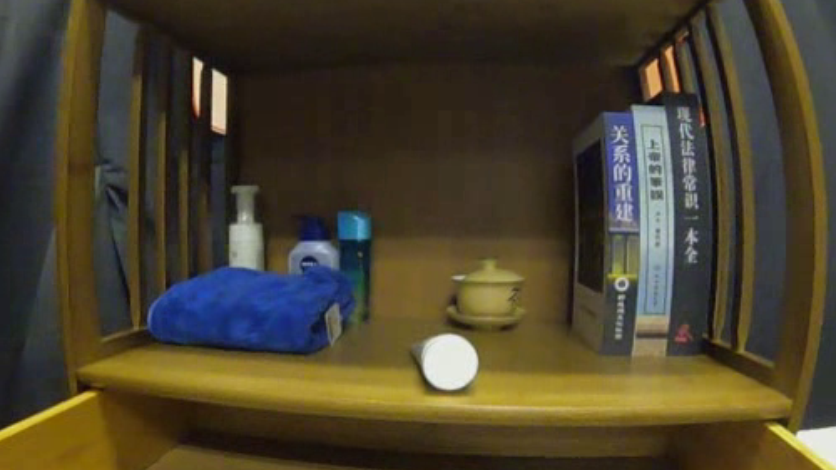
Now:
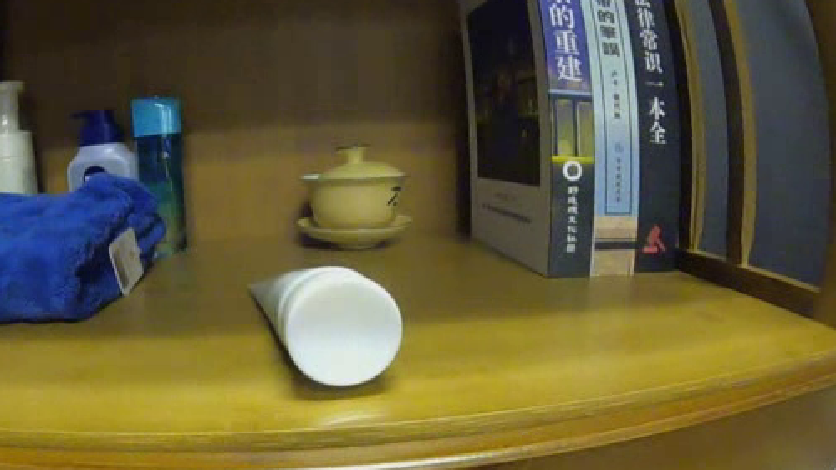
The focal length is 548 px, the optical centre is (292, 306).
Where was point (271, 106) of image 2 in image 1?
[436, 220]
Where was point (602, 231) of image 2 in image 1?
[642, 325]
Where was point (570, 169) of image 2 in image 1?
[620, 283]
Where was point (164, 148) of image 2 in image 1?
[359, 248]
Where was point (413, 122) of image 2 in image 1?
[538, 239]
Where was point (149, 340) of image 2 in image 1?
[345, 367]
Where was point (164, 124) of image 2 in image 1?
[359, 232]
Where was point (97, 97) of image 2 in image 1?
[310, 203]
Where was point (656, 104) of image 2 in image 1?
[691, 233]
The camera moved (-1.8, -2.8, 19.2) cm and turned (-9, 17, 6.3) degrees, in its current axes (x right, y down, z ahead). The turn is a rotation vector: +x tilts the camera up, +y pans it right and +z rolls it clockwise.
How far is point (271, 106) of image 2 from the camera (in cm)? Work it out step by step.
Same point in image 1: (436, 220)
Lens distortion: too large to triangulate
Depth by eye ≈ 47.4 cm
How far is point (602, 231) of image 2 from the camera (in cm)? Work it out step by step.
Same point in image 1: (642, 325)
Lens distortion: too large to triangulate
Depth by eye ≈ 29.8 cm
